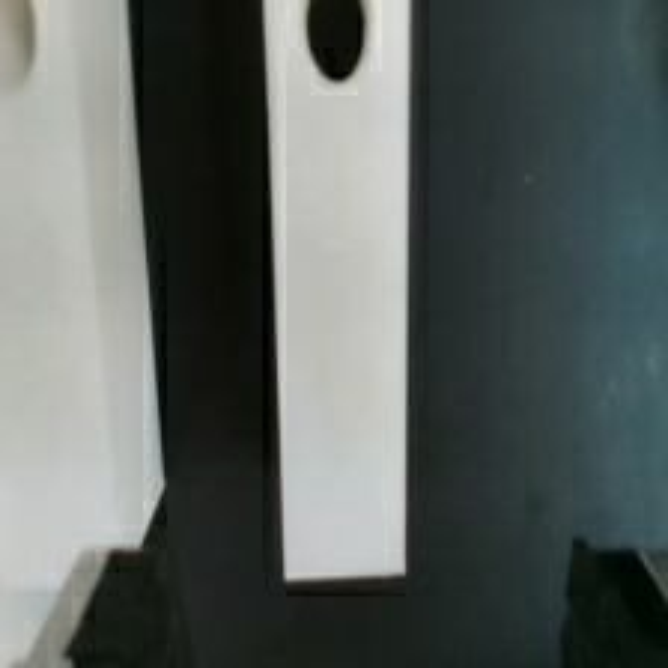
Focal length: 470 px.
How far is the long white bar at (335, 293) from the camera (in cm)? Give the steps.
Physical size ≈ 3.0 cm
Opposite edges: (275, 293), (407, 293)
Size in the image = 407 − 275 = 132 px
Depth = focal length × physical size / size in the image = 470 × 3.0 / 132 = 10.7 cm
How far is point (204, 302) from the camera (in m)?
0.139
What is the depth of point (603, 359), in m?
0.145
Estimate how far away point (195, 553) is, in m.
0.151
